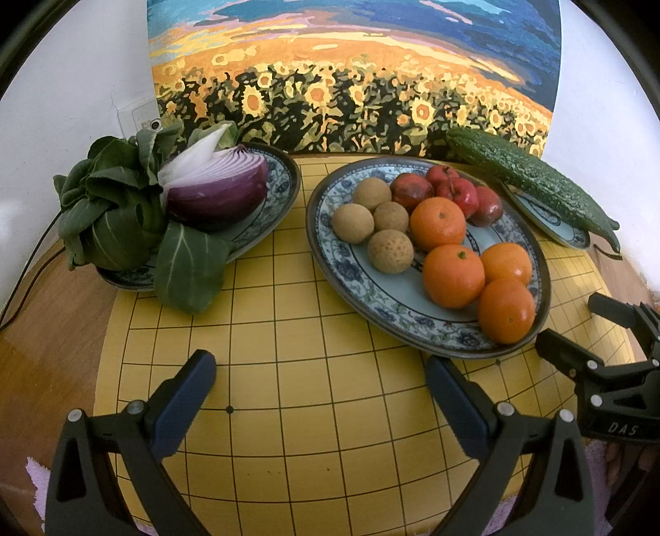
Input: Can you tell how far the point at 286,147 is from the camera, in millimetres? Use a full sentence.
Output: The depth of the point at 286,147 is 234 mm.
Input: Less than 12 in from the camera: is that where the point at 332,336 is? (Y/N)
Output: Y.
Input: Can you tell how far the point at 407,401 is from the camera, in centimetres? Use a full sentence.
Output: From the viewpoint of this photo, the point at 407,401 is 10.3 cm away.
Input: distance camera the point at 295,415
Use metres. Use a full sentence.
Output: From the viewpoint of this photo, the point at 295,415 is 0.100 m away.
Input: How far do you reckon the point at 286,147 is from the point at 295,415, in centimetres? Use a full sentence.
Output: The point at 286,147 and the point at 295,415 are 24.0 cm apart.
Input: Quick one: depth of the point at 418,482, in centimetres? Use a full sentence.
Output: The camera sees the point at 418,482 at a depth of 7.9 cm.
